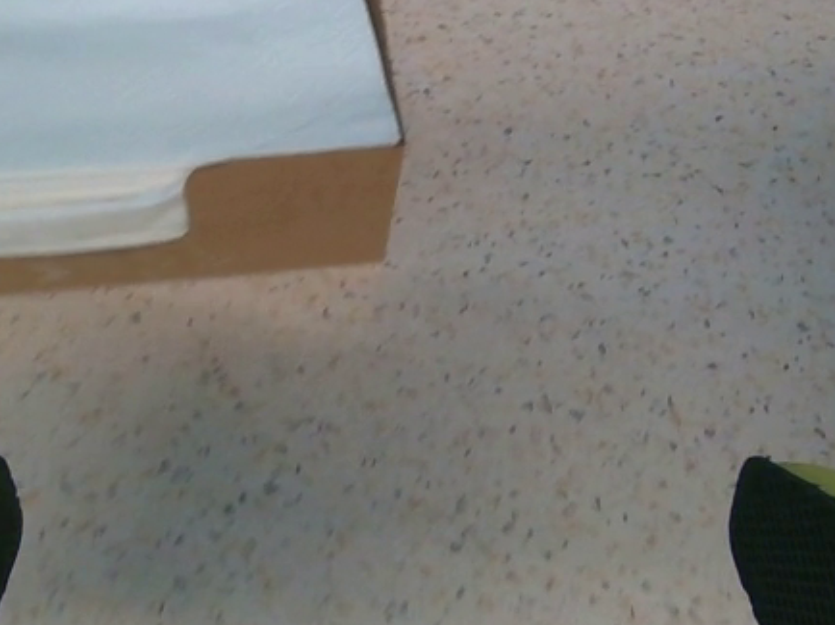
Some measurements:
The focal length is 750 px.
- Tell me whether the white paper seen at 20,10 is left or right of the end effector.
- Left, I think.
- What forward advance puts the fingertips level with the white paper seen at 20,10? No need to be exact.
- Estimated 17 cm.
